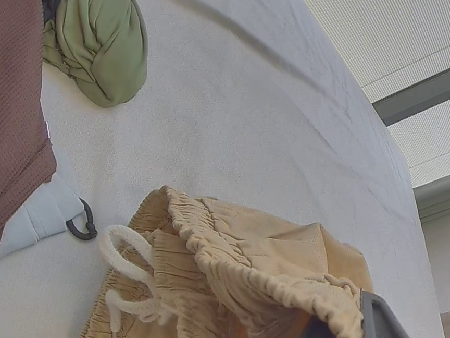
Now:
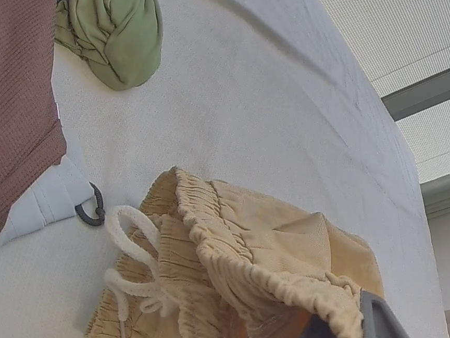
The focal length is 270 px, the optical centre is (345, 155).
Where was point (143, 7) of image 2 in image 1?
[128, 25]
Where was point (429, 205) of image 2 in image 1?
[423, 209]
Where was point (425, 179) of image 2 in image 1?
[419, 182]
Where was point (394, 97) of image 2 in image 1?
[386, 101]
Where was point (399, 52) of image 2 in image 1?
[390, 57]
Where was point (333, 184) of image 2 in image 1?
[323, 192]
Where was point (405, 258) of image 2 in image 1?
[398, 263]
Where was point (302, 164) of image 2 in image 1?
[291, 173]
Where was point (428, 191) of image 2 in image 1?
[422, 195]
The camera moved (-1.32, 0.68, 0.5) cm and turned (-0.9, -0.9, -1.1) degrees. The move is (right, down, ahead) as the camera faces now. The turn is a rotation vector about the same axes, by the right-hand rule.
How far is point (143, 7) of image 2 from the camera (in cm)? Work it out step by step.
In image 1: (128, 25)
Lens distortion: too large to triangulate
Depth by eye ≈ 19.3 cm
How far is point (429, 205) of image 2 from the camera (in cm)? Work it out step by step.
In image 1: (423, 209)
Lens distortion: small
Corrected for the turn = (423, 209) rotated by (0.9, 0.9, 1.1) degrees = (426, 206)
Disparity in x = 426 − 429 = -3 px, too small to triangulate
Depth by eye ≈ 200.3 cm
